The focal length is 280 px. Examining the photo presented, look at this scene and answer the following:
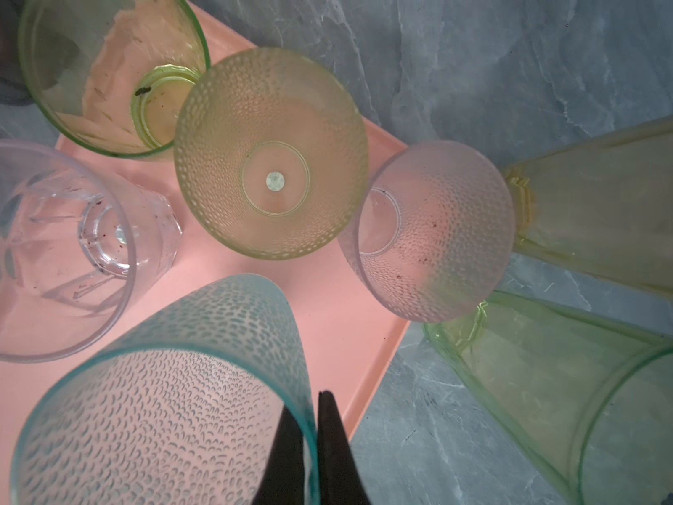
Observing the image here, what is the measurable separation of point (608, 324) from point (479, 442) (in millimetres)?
205

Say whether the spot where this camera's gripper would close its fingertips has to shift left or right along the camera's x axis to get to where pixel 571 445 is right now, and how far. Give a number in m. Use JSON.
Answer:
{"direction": "right", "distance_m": 0.095}

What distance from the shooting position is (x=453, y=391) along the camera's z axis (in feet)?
0.886

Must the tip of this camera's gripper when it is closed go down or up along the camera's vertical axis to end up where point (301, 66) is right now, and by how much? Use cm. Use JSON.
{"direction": "up", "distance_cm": 11.7}

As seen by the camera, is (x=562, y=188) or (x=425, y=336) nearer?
(x=562, y=188)

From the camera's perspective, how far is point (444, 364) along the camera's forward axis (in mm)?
264

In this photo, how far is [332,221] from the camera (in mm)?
119

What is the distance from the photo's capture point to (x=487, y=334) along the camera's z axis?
17.4 centimetres

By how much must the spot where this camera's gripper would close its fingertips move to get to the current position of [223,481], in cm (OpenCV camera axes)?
(-3.8, 3.4, 1.3)

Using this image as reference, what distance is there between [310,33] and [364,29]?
4.1 cm

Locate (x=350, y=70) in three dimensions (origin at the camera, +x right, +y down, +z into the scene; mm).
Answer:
(9, -126, 209)

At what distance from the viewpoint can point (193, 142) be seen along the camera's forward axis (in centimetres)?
10.7

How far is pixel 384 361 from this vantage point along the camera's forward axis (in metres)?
0.237

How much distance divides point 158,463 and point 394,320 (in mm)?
181

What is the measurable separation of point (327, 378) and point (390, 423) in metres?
0.076

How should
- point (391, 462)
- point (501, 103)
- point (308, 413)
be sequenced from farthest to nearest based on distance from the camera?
point (391, 462), point (501, 103), point (308, 413)

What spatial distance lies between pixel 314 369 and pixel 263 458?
0.396 feet

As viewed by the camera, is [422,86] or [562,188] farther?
[422,86]

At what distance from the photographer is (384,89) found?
0.216 meters

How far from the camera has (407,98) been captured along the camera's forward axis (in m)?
0.221

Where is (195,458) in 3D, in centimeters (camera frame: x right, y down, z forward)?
(-5.7, 7.7, 11.2)

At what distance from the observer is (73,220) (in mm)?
180

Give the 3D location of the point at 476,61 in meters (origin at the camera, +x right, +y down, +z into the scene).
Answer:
(0.110, -0.141, 0.229)

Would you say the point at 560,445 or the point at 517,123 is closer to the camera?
the point at 560,445

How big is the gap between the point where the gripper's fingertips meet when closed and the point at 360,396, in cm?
16.3

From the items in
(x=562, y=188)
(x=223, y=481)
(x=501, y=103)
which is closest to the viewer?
(x=223, y=481)

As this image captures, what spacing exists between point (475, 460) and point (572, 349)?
0.217 metres
